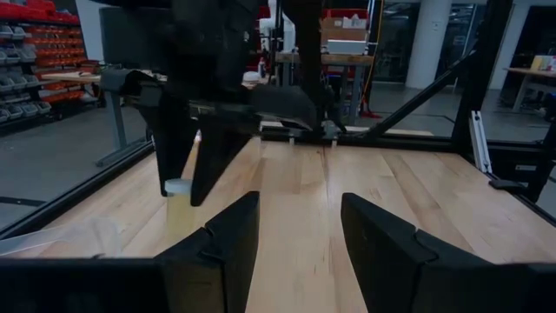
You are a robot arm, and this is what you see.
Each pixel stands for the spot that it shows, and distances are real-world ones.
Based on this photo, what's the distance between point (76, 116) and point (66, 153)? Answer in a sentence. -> Taking depth into account, point (76, 116) and point (66, 153) are 1808 millimetres apart.
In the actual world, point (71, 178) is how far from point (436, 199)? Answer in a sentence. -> Between point (71, 178) and point (436, 199), the distance is 2986 millimetres.
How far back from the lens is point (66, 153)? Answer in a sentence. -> The camera depth at point (66, 153) is 3058 millimetres.
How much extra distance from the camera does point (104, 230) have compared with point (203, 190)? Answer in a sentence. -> With point (203, 190) set to zero depth, point (104, 230) sits at 156 millimetres.
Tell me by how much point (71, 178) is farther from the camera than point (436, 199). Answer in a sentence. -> The additional distance from the camera to point (71, 178), beyond point (436, 199), is 2051 millimetres.
